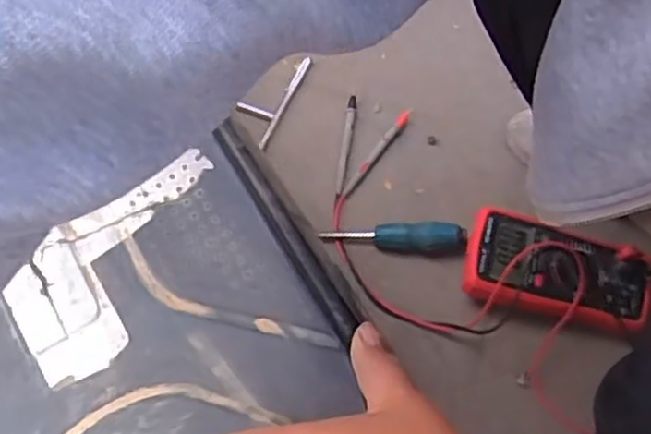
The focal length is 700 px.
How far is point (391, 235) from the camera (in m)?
0.708
